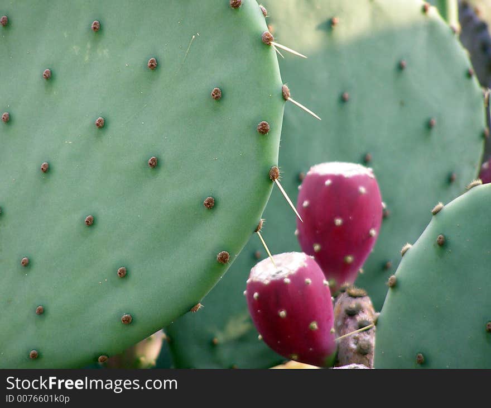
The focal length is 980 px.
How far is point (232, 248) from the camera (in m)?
0.43
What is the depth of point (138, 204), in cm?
44.2
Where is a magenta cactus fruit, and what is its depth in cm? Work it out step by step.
Position in the image: (339, 218)
Edges: (337, 290), (340, 162)
Apparent size = √((340 − 337)² + (290 − 162)²) = 128 px
Physical size ≈ 6.3 cm
Depth = focal length × physical size / apparent size = 980 × 6.3 / 128 = 48.2 cm
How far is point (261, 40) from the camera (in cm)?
42.6
